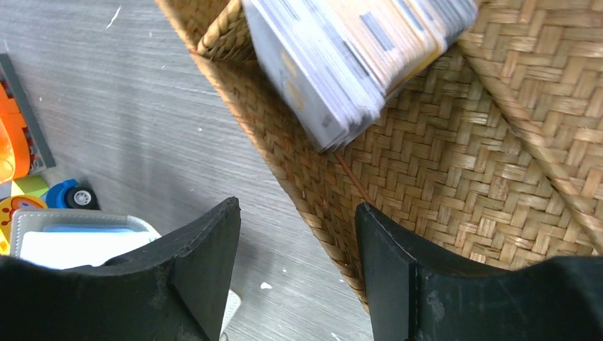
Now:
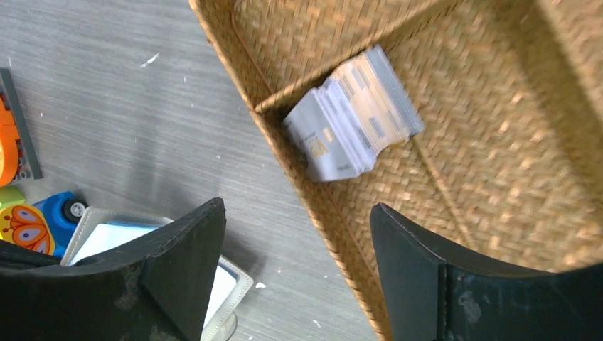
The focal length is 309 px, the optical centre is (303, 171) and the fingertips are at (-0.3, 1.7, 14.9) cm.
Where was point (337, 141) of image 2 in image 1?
[301, 73]
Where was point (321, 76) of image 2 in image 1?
out of view
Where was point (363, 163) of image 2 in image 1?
[355, 109]
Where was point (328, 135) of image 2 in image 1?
[290, 67]
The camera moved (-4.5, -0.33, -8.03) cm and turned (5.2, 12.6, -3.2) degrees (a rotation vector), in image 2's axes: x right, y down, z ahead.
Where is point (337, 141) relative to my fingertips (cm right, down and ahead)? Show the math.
Match in image 1: (301, 73)
Lens distortion: small
Corrected for the turn = (301, 73) rotated by (-5.2, -12.6, 3.2) degrees = (237, 99)
Shift in x = 237 - 337 = -100 px
Pixels from centre = 237 - 303 = -66 px
Depth = (focal length * move right - pixels from centre * move ahead) / shift = (309 * (-4.5) - (-66) * (-8.03)) / (-100) = (-1390.5 - 529.98) / (-100) = -1920.48 / (-100) = 19.2 cm
Right of the camera = (x - centre x) * depth / focal length = (337 - 303) * 19.2 / 309 = 2.1 cm
Down from the camera = (y - centre y) * depth / focal length = (141 - 171) * 19.2 / 309 = -1.9 cm
Offset = (right, down, depth) - fingertips = (2.1, -1.9, 19.2) - (-0.3, 1.7, 14.9) = (2.4, -3.6, 4.3) cm
Between the fingers? no
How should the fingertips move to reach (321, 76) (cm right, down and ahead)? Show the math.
Match in image 1: out of view, so can't triangulate
Estimated depth ≈ 19.8 cm
Right of the camera = (x - centre x) * depth / focal length = (321 - 303) * 19.8 / 309 = 1.2 cm
Down from the camera = (y - centre y) * depth / focal length = (76 - 171) * 19.8 / 309 = -6.1 cm
Offset = (right, down, depth) - fingertips = (1.2, -6.1, 19.8) - (-0.3, 1.7, 14.9) = (1.5, -7.8, 4.9) cm
Between the fingers? no
